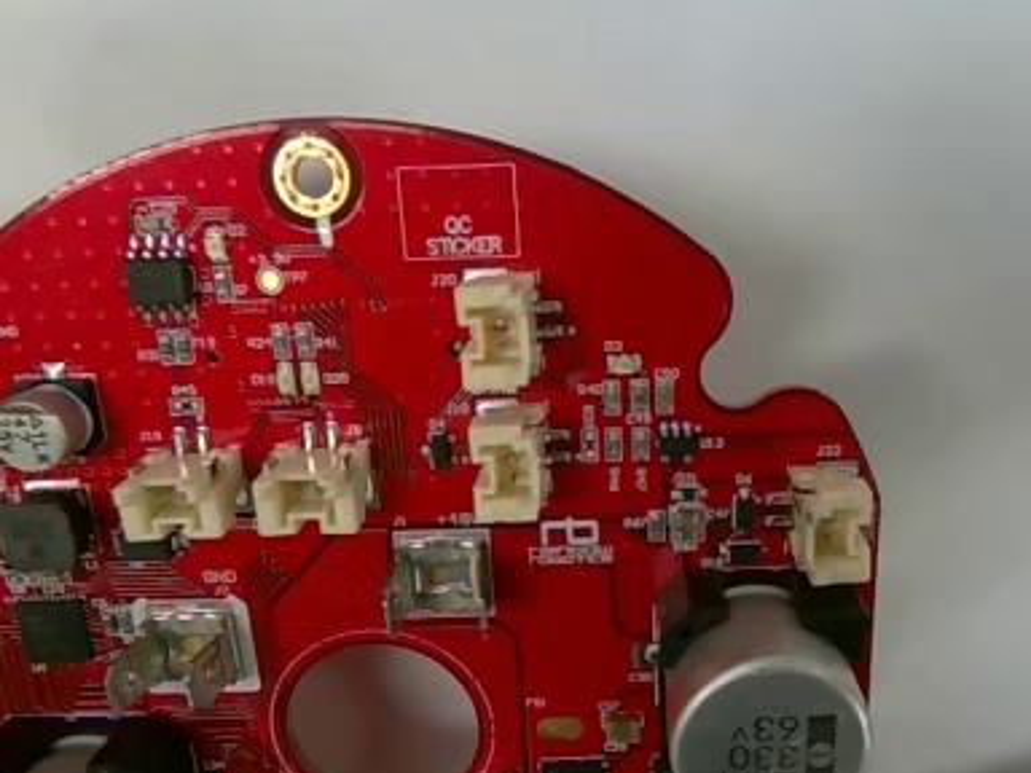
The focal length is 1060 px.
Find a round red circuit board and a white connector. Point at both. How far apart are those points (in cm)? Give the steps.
Round red circuit board: at (342, 347), depth ≈ 9.6 cm
White connector: at (498, 315), depth ≈ 9.3 cm
Offset across the image ≈ 1.5 cm
Depth offset = 9.6 − 9.3 = 0.3 cm
Distance = √(offset across the image² + depth offset²) = √(1.5² + 0.3²) = 1.5 cm
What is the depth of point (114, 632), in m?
0.10
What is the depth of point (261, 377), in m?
0.10
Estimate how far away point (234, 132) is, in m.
0.09
